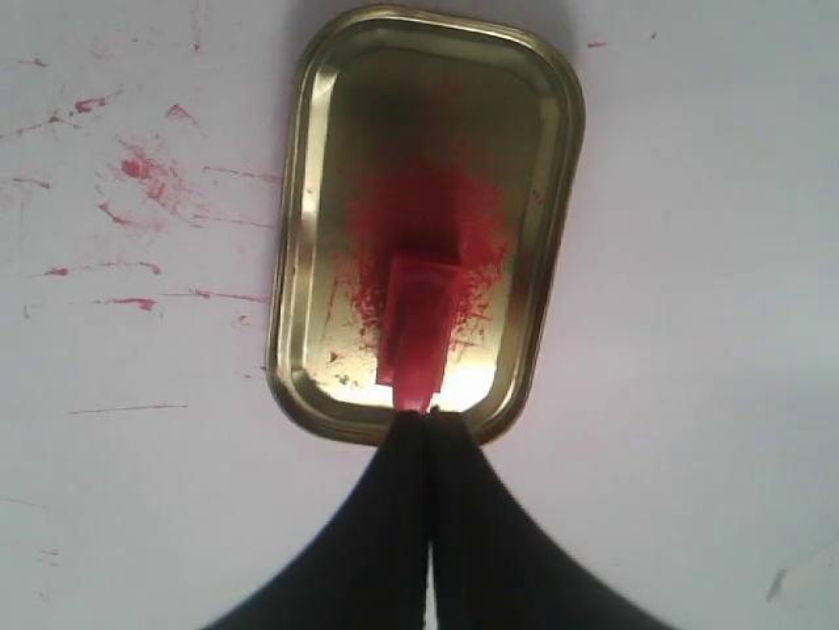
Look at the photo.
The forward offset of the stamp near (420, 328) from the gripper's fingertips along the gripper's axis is 7.4 cm.
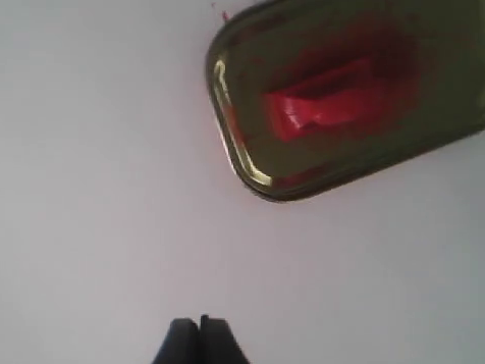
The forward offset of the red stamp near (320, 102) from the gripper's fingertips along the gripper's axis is 12.7 cm.
